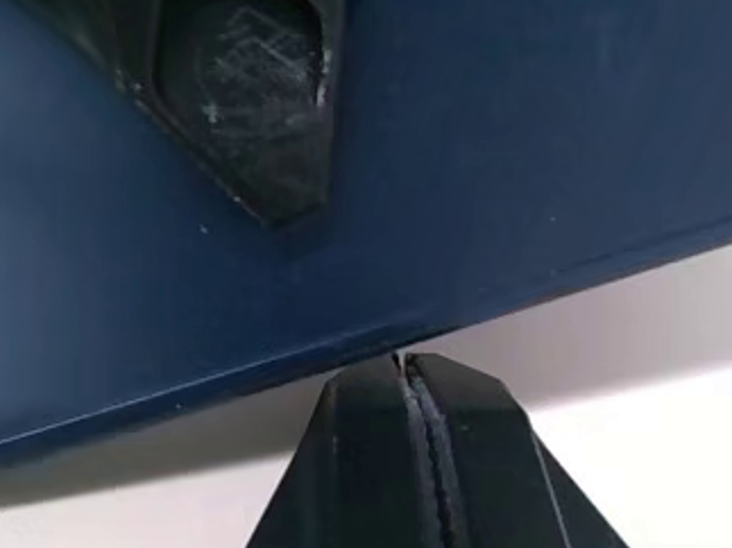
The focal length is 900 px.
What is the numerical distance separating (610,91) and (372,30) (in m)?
0.03

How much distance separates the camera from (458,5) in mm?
92

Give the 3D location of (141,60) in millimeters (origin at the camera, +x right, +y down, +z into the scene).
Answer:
(-19, -18, 76)

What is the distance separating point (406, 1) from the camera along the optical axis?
90 mm

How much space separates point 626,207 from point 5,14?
2.61 inches

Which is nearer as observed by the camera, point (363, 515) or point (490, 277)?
point (363, 515)

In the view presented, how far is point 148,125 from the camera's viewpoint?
8.4 centimetres

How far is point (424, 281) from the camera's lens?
9.3 cm

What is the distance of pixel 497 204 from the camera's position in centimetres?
9.6

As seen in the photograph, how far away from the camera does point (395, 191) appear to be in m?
0.09

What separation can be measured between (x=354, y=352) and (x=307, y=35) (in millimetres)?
32

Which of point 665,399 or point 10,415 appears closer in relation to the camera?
point 10,415

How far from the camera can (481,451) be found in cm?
7.2

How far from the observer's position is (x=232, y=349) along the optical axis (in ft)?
0.29

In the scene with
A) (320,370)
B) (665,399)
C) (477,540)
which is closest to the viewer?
(477,540)

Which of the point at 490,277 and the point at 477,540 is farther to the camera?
the point at 490,277

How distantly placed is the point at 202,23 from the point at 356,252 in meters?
0.03

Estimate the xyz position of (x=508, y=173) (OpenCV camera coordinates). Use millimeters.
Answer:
(15, -11, 96)

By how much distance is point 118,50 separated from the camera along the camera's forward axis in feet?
0.25

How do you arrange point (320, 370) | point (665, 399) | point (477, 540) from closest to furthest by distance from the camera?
point (477, 540), point (320, 370), point (665, 399)

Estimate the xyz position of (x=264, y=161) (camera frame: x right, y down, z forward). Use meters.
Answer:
(-0.009, -0.010, 0.082)
